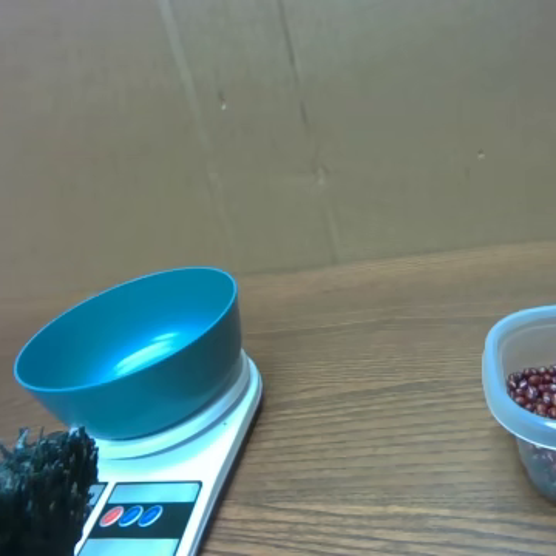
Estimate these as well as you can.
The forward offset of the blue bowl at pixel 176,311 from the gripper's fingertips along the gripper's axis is 32.8 centimeters.
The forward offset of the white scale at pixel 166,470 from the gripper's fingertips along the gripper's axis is 18.3 centimeters.
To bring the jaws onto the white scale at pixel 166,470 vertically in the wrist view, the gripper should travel 19.2 centimeters down.
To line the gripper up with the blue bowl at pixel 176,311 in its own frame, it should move 15.2 centimeters left and 14.7 centimeters down.
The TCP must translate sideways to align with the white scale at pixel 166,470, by 12.2 centimeters left.
